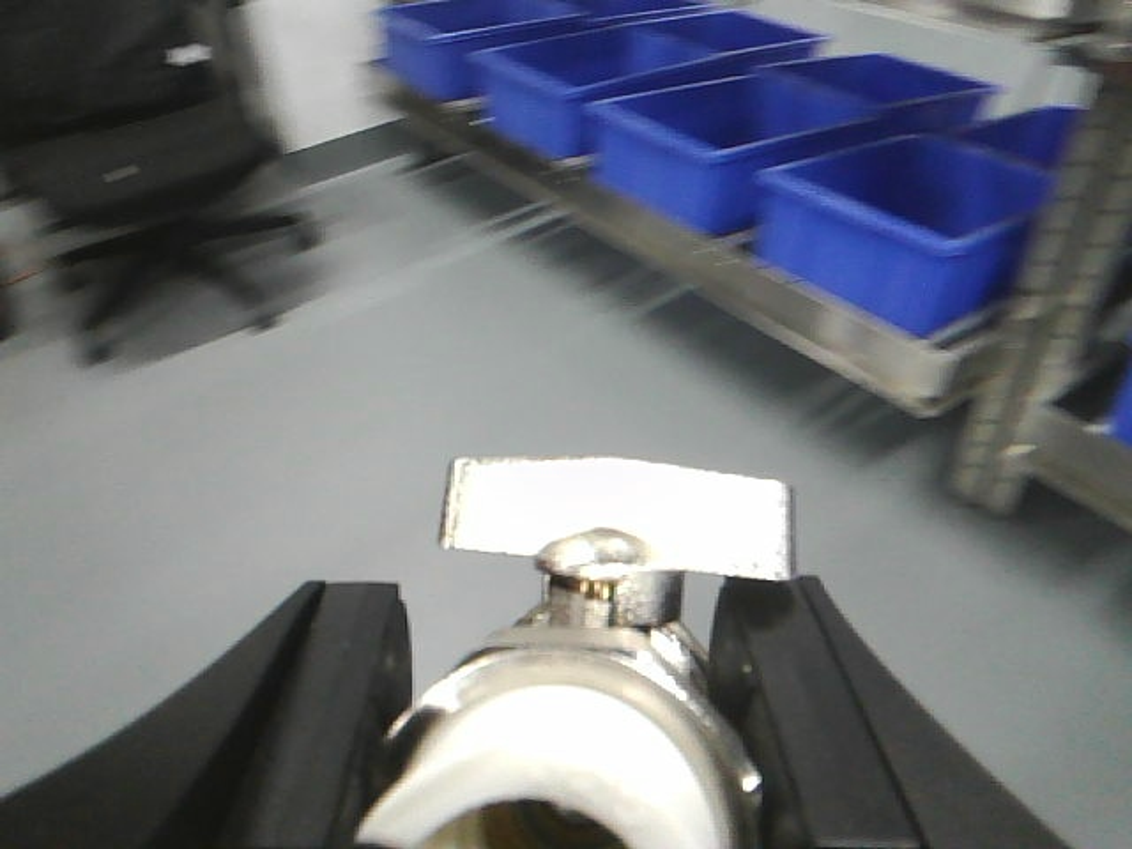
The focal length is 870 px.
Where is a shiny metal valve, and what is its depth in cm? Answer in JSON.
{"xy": [575, 706], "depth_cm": 9.3}
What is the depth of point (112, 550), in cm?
154.5
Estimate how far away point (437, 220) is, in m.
2.381
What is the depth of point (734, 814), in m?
0.089
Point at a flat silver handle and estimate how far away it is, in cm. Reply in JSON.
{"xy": [611, 513], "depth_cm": 11.4}
